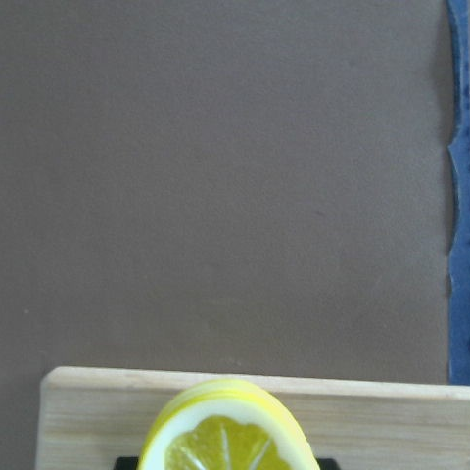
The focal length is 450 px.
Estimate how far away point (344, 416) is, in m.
0.16
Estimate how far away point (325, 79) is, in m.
0.18
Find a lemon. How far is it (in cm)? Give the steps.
Location: (223, 423)
Edge pixels: (153, 424), (298, 424)
Size in the image = 298 - 153 = 145 px
Physical size ≈ 4.3 cm
Distance from the camera = focal length · physical size / size in the image = 450 · 4.3 / 145 = 13.3 cm
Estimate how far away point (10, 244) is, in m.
0.18
